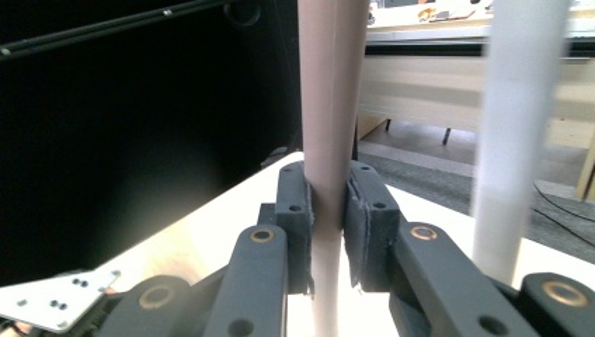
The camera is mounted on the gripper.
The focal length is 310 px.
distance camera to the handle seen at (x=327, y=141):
8 centimeters
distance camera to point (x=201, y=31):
131 centimeters
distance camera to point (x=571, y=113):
113 centimeters
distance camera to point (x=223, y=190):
161 centimeters
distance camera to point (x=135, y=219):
133 centimeters
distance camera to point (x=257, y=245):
7 centimeters
